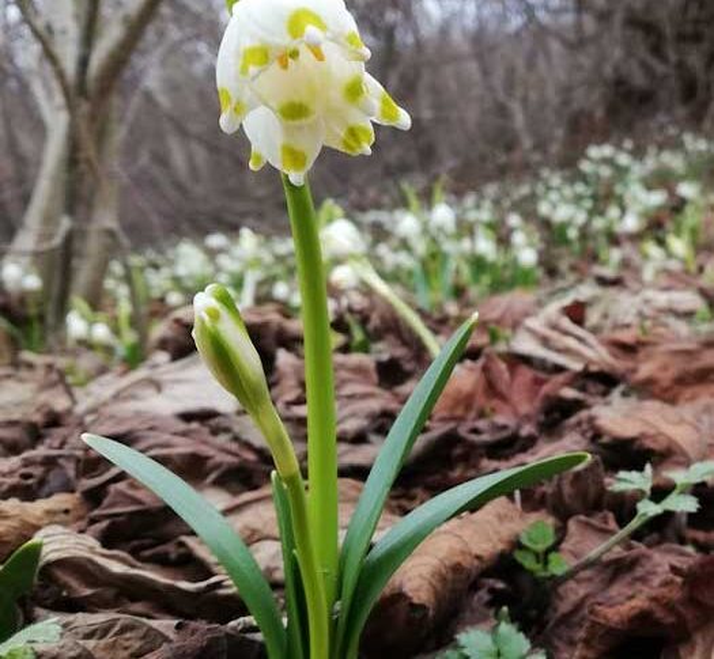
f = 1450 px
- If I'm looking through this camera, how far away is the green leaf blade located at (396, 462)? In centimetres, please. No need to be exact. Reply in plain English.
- I'd estimate 29 cm.
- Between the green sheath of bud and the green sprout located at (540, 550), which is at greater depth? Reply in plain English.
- Farther: the green sprout
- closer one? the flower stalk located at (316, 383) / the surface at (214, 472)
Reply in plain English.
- The flower stalk located at (316, 383) is closest.
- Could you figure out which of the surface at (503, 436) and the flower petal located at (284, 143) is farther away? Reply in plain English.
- The surface at (503, 436) is deeper.
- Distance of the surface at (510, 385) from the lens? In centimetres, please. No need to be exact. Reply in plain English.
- Close to 47 cm.
